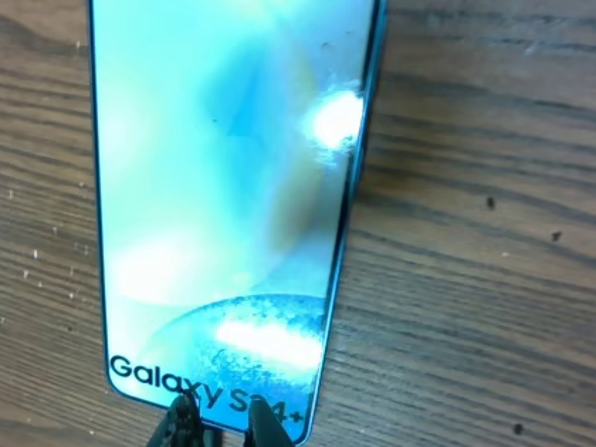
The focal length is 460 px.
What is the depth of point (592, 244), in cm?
11.2
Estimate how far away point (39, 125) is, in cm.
14.8
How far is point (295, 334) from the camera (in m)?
0.136
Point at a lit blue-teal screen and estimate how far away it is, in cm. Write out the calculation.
Position in the image: (224, 199)
Edge pixels: (98, 222), (345, 222)
Size in pixels = 345 - 98 = 247 px
True size ≈ 7.4 cm
Distance from the camera = focal length · true size / size in pixels = 460 · 7.4 / 247 = 13.8 cm
